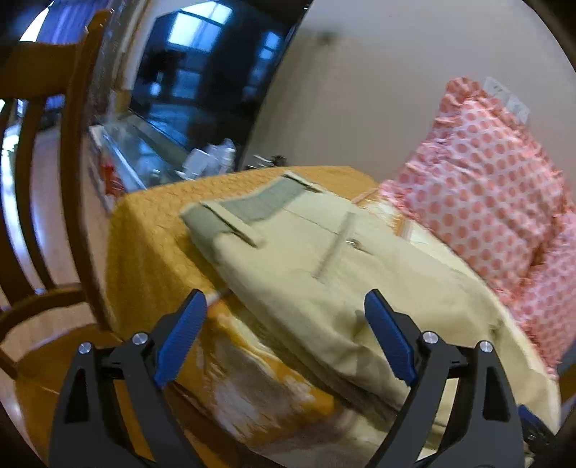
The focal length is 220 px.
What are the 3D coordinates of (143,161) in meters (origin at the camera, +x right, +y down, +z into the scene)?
(-0.656, -0.337, 0.814)

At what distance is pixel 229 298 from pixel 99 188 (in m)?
1.440

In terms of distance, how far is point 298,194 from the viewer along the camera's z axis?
241 mm

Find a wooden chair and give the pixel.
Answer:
(47, 162)

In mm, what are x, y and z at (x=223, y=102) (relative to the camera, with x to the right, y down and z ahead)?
(-222, -462, 647)

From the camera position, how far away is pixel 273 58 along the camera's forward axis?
1.658ft

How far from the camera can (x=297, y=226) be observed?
0.191 meters

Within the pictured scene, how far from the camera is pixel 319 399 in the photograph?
0.096 meters

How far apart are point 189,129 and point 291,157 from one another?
44.7 centimetres

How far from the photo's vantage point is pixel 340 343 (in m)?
0.101

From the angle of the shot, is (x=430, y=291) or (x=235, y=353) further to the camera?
(x=430, y=291)

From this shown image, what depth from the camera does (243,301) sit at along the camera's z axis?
0.410ft

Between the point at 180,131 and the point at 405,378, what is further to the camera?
the point at 180,131

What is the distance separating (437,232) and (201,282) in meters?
0.514

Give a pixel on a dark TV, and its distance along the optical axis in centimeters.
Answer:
[209, 72], 64.4 centimeters

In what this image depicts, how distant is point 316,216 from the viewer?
21.4cm

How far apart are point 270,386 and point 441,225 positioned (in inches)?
19.87

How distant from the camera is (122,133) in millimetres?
988

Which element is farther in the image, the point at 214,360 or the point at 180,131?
the point at 180,131
